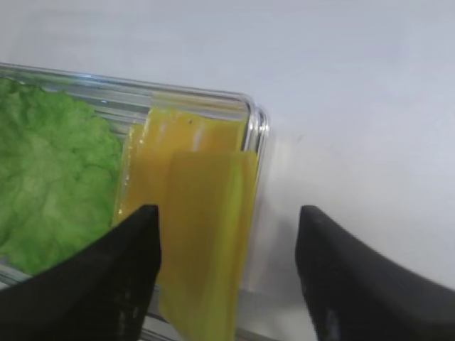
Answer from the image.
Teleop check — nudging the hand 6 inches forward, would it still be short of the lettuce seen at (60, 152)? no
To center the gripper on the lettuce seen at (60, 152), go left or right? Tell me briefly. Left, I think.
